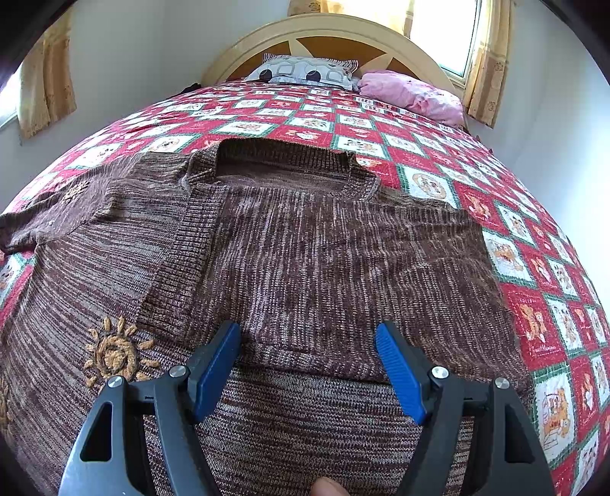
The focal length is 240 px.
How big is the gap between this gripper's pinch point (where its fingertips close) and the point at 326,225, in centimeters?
7.3

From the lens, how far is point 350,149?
1.013 ft

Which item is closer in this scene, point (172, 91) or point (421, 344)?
point (421, 344)

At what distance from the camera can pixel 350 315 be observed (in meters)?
0.12

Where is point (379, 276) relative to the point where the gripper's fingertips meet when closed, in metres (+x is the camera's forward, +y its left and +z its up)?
(0.009, -0.043, 0.028)

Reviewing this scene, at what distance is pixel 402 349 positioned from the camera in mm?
83

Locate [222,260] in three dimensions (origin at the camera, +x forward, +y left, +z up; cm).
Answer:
(14.0, 5.2, 0.2)

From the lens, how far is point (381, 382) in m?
0.10

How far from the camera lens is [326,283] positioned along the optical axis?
13.2cm

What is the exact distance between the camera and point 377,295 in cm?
12.8

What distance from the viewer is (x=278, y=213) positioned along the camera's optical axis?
0.17 meters

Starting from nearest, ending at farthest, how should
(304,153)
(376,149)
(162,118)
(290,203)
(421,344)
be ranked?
(421,344), (290,203), (304,153), (376,149), (162,118)

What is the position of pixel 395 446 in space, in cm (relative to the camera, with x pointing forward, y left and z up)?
(7.4, -3.9, -8.1)

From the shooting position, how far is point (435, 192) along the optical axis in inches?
10.18

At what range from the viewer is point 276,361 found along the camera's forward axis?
0.332 feet

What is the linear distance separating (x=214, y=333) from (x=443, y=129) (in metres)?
1.01

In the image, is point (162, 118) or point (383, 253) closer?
point (383, 253)

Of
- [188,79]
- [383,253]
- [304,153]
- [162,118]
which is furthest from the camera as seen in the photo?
[188,79]

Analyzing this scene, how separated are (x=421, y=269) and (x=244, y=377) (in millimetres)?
125

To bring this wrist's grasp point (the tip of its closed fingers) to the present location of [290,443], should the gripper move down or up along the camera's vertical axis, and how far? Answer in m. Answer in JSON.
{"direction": "down", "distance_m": 0.039}

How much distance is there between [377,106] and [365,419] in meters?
0.93

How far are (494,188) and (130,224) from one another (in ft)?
1.96

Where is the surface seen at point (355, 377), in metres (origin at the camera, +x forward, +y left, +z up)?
(0.097, -0.022, -0.053)

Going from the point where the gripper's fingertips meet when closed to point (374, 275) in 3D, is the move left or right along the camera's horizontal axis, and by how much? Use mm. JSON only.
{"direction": "right", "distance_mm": 40}

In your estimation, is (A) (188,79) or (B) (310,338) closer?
(B) (310,338)

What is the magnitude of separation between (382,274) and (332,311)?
0.140ft

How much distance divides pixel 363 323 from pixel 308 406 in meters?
0.05
